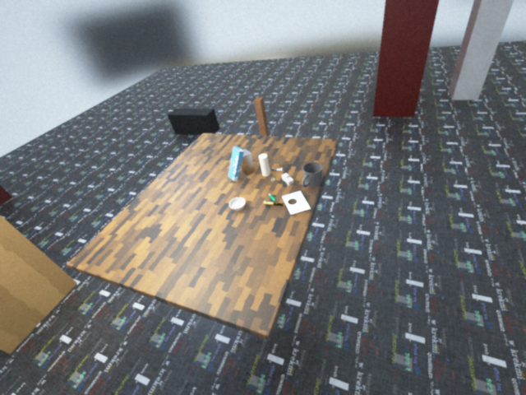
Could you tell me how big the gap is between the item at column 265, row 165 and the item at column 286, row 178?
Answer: 63 mm.
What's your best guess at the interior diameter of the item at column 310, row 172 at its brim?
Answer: 68 mm.
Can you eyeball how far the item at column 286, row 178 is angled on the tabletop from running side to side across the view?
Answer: 64 degrees.
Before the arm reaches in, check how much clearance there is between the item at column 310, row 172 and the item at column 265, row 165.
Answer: 147 mm.
